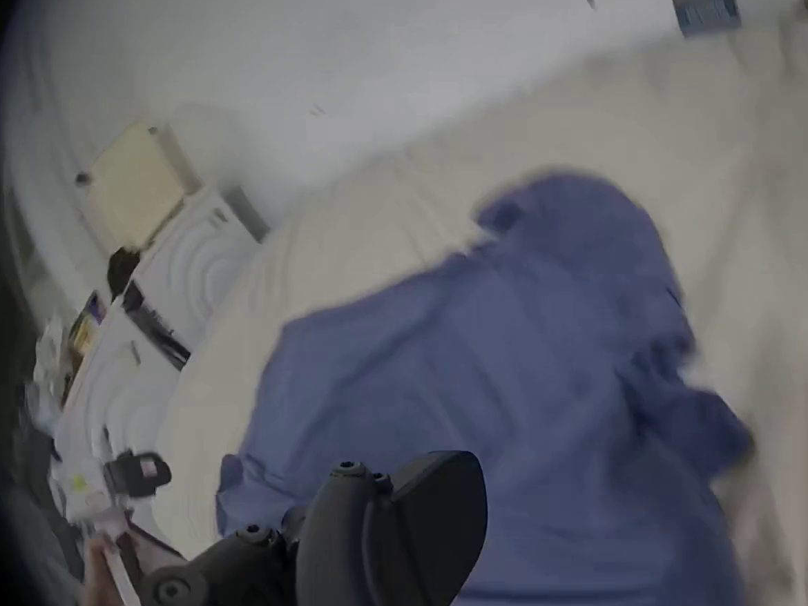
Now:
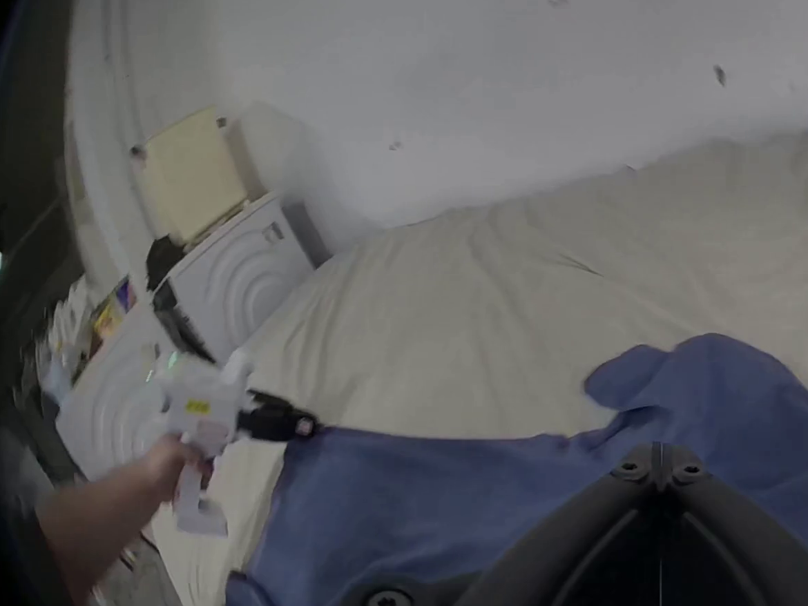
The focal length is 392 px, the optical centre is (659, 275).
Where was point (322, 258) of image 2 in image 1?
[263, 233]
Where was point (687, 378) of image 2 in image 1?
[535, 193]
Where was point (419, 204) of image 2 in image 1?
[344, 159]
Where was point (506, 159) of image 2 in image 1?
[414, 101]
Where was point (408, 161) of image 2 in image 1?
[329, 122]
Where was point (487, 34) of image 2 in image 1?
out of view
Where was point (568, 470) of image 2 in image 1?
[462, 265]
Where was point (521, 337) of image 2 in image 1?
[434, 212]
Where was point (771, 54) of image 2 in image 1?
out of view
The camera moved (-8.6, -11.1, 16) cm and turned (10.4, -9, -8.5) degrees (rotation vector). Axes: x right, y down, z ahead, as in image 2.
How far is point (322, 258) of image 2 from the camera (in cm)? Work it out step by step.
Match in image 1: (263, 233)
Lens distortion: too large to triangulate
Depth by eye ~ 122.6 cm
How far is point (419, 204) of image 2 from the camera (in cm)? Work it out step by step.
Match in image 1: (344, 159)
Lens distortion: too large to triangulate
Depth by eye ~ 110.9 cm
